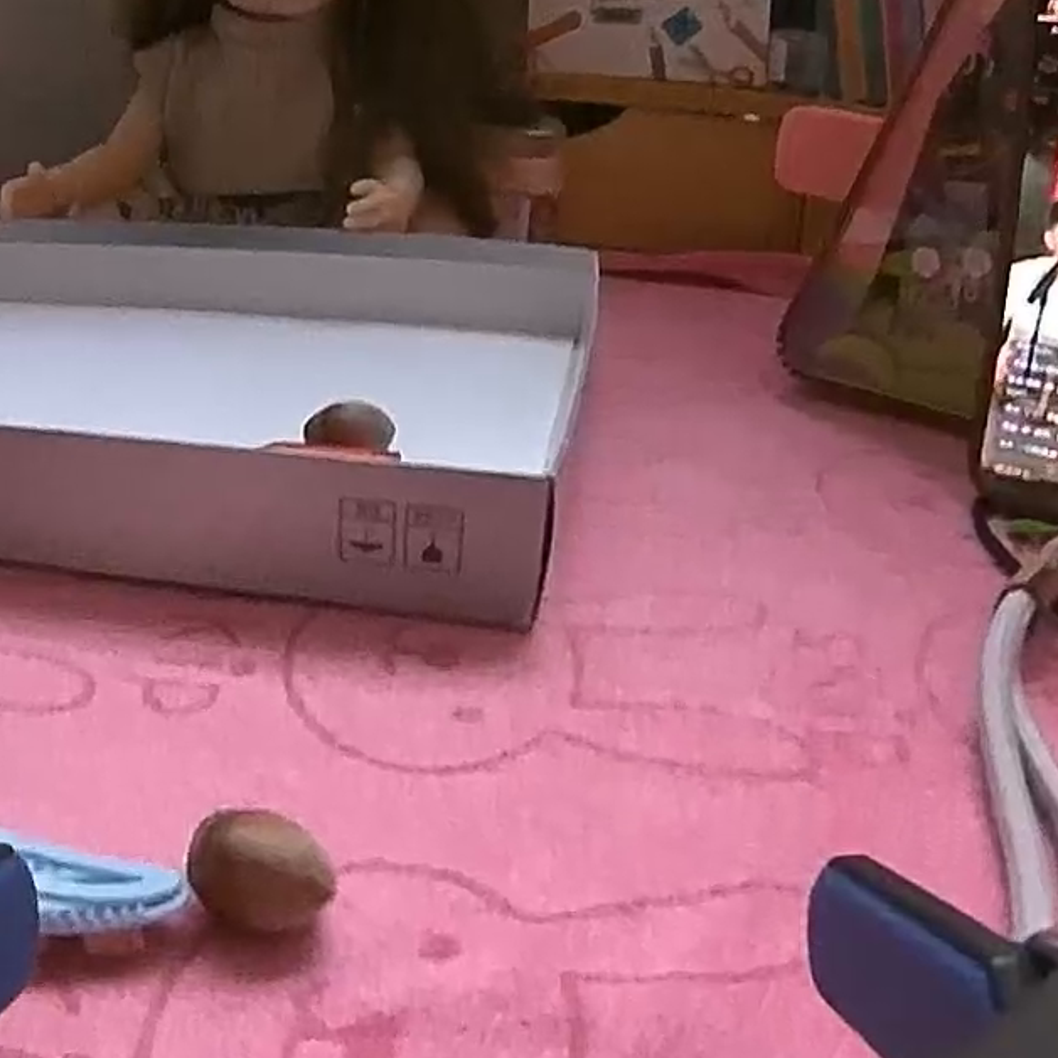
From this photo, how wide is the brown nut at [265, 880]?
approximately 21 mm
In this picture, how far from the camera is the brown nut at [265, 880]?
approximately 174 mm
